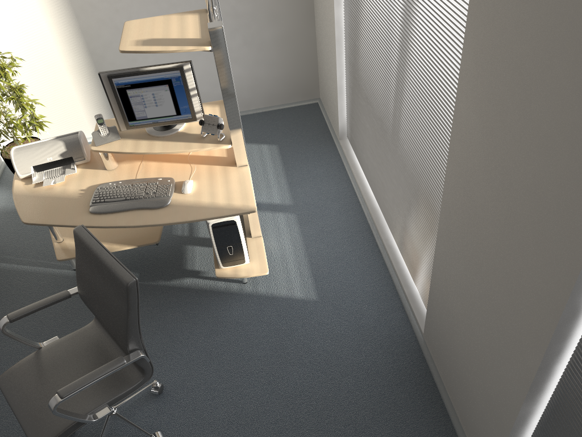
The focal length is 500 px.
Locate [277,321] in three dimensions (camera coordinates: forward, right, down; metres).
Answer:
(3.04, -0.08, 0.62)

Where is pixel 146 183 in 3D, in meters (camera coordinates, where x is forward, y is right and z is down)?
(2.91, -0.84, -0.20)

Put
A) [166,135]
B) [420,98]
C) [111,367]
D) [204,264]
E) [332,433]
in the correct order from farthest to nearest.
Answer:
1. [204,264]
2. [166,135]
3. [332,433]
4. [420,98]
5. [111,367]

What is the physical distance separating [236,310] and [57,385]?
1144 millimetres

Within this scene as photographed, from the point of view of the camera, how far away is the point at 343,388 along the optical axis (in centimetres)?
268

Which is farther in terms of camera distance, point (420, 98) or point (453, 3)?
point (420, 98)

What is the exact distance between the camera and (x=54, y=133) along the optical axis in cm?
468

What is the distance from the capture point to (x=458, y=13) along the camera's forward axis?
1823mm

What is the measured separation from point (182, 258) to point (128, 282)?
155 cm

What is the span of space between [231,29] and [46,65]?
159cm

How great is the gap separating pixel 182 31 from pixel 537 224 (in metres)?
2.04

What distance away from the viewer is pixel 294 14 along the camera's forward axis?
4.33m

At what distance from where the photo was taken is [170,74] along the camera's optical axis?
2802 millimetres

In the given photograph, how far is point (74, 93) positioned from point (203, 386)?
119 inches

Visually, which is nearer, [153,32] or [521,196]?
[521,196]

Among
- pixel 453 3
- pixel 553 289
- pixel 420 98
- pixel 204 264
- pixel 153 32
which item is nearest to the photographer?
pixel 553 289

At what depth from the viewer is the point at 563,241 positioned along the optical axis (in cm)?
133

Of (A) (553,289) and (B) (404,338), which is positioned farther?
(B) (404,338)

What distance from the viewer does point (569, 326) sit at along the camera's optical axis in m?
1.45

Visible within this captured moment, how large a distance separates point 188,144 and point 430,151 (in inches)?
54.2

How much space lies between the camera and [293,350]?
9.43 ft

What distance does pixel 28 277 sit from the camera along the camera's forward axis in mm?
3515

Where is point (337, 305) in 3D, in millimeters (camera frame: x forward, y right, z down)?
(3078, 286, 533)
